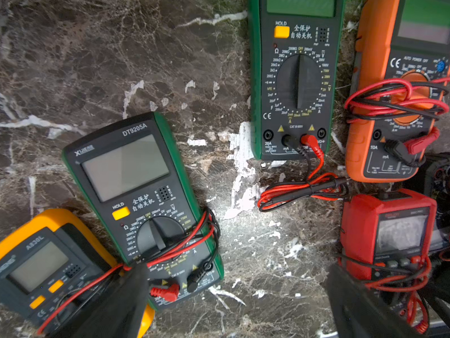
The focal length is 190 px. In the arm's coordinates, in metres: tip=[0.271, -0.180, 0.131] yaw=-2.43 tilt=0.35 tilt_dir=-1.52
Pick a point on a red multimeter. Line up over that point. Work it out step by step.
Red multimeter: at (383, 231)
Going straight down, the gripper lands at: (214, 195)
Gap right in the image ≈ 0.170 m
Gap up in the image ≈ -0.031 m
Image right, in the arm's axes = (cos(yaw), sin(yaw)) = (cos(-2.43), sin(-2.43)) = (-0.757, -0.653)
Image up, in the arm's axes = (-sin(yaw), cos(yaw)) = (0.653, -0.757)
Move = gap right × image right + gap up × image up = 0.170 × (-0.757, -0.653) + (-0.031) × (0.653, -0.757) = (-0.149, -0.088) m
Target = tip + move = (0.271, -0.180) + (-0.149, -0.088) = (0.122, -0.268) m
Length of the move = √((-0.149)² + (-0.088)²) = 0.173 m
Already lined up (within 0.02 m)? 0.173 ≥ 0.02, so no
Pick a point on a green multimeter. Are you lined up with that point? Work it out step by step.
Green multimeter: at (143, 202)
Going straight down, the gripper lands at: (214, 195)
Gap right in the image ≈ -0.065 m
Gap up in the image ≈ 0.009 m (measured in the arm's xy plane; from this camera angle, the point appears below the landing spot)
Image right, in the arm's axes = (cos(yaw), sin(yaw)) = (cos(-2.43), sin(-2.43)) = (-0.757, -0.653)
Image up, in the arm's axes = (-sin(yaw), cos(yaw)) = (0.653, -0.757)
Move = gap right × image right + gap up × image up = -0.065 × (-0.757, -0.653) + 0.009 × (0.653, -0.757) = (0.055, 0.036) m
Target = tip + move = (0.271, -0.180) + (0.055, 0.036) = (0.326, -0.144) m
Length of the move = √(0.055² + 0.036²) = 0.066 m
Lined up (within 0.02 m)? 0.066 ≥ 0.02, so no
